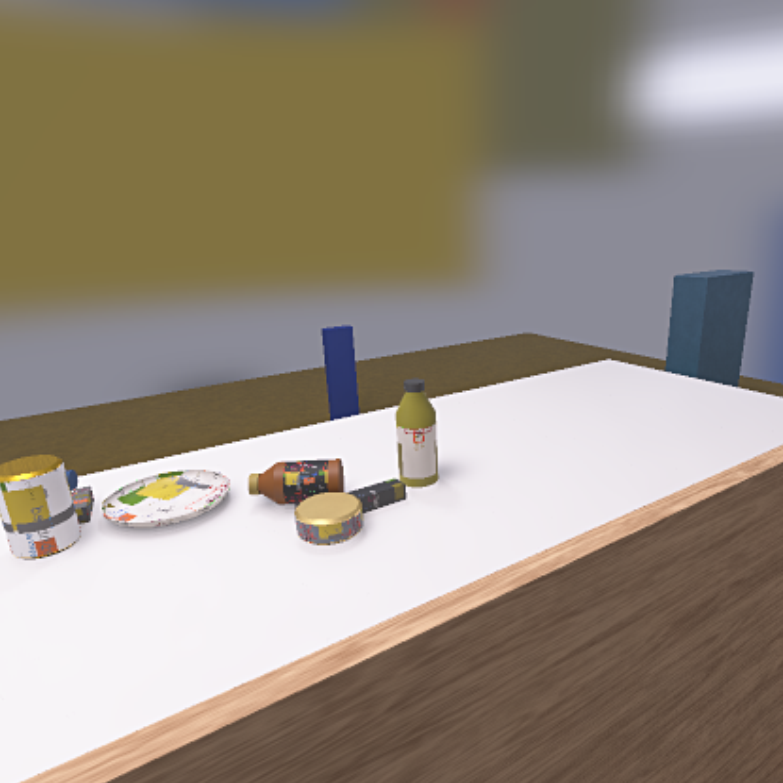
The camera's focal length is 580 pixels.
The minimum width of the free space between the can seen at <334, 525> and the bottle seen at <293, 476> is 1.4 centimeters.
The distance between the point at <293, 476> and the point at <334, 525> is 12.6 centimeters.
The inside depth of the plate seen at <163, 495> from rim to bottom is 1.5 centimeters.
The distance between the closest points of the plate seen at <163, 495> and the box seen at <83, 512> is 1.6 centimeters.
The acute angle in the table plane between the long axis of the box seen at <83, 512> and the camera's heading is 20°.
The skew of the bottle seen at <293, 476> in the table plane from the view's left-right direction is 2°.
